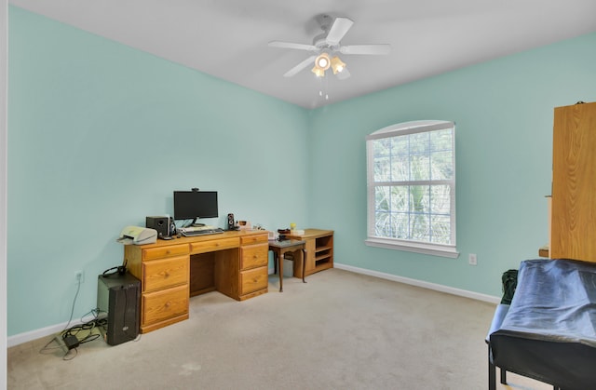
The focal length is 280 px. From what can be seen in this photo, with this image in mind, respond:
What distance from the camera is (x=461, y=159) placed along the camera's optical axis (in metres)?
3.38

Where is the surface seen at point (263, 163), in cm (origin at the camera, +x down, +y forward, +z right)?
(-48, 421, -53)

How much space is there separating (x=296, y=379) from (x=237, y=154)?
283cm

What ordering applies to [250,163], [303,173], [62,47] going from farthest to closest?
[303,173]
[250,163]
[62,47]

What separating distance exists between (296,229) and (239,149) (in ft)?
5.30

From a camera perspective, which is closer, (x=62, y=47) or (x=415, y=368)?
(x=415, y=368)

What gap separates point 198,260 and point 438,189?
318cm

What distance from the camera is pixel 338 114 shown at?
180 inches

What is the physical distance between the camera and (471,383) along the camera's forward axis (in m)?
1.80

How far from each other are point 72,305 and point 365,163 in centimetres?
384

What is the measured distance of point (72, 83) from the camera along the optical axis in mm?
2514

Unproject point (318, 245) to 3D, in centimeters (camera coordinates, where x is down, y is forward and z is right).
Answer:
(84, 464, 35)

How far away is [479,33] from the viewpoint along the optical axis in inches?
102

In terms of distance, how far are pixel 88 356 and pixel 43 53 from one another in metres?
2.51

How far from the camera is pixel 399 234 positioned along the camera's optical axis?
3971mm

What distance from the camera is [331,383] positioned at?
71.0 inches

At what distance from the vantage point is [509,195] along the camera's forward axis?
3.03 meters

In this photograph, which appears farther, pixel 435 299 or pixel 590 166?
pixel 435 299

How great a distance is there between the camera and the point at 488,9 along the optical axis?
2246 mm

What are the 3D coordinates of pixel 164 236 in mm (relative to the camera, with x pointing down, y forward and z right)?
(416, 2758, -1326)

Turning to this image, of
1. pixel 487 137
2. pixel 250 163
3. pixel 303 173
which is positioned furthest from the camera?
pixel 303 173

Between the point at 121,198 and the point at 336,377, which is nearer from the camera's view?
the point at 336,377

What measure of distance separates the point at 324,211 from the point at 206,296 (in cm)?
232
